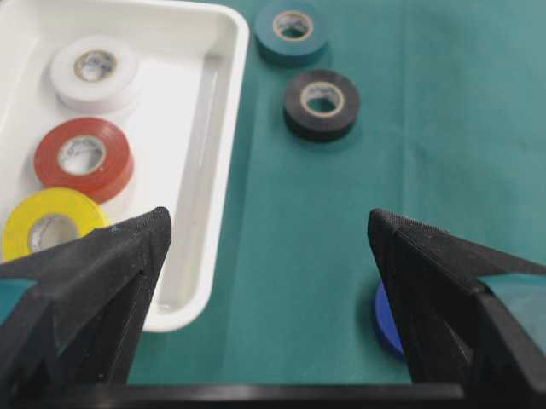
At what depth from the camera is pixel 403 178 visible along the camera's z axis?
0.46 metres

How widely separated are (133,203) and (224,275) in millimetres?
96

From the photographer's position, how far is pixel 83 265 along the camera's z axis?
0.11 m

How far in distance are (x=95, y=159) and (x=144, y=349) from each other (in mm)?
163

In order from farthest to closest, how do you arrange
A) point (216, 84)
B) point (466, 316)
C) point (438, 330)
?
point (216, 84) > point (438, 330) > point (466, 316)

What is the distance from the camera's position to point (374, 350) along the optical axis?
39.2 cm

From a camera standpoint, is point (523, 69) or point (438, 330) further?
point (523, 69)

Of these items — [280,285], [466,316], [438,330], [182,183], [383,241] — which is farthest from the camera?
[182,183]

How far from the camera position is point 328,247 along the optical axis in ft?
1.41

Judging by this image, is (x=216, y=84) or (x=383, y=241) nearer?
(x=383, y=241)

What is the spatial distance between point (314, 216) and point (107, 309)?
31.6 centimetres

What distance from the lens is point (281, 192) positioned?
17.70 inches

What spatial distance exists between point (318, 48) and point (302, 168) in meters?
0.12

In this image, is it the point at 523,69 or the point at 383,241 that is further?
the point at 523,69

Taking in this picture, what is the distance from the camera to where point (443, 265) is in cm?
11.2

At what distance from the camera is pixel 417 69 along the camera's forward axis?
0.52 metres

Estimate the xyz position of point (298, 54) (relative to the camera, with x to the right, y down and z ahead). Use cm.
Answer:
(3.0, -13.5, 49.8)

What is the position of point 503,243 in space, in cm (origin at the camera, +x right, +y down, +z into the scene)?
(19.3, 3.4, 43.7)

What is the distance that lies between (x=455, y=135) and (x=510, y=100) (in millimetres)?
74

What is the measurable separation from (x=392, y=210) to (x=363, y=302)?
8.3cm

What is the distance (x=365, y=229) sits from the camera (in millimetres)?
437

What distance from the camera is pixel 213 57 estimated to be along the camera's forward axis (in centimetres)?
51.0

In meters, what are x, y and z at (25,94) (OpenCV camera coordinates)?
(-0.214, -0.095, 0.482)
